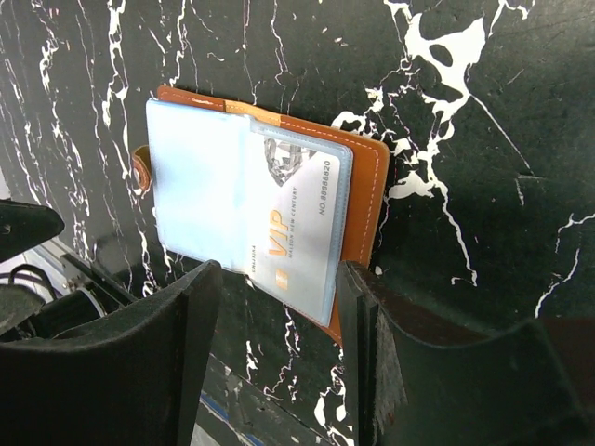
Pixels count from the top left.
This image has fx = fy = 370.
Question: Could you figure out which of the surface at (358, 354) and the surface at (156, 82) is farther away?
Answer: the surface at (156, 82)

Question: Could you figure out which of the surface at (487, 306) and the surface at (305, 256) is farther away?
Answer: the surface at (305, 256)

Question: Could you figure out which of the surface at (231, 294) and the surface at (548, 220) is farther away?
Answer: the surface at (231, 294)

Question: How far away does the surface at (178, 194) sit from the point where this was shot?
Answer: about 21.8cm

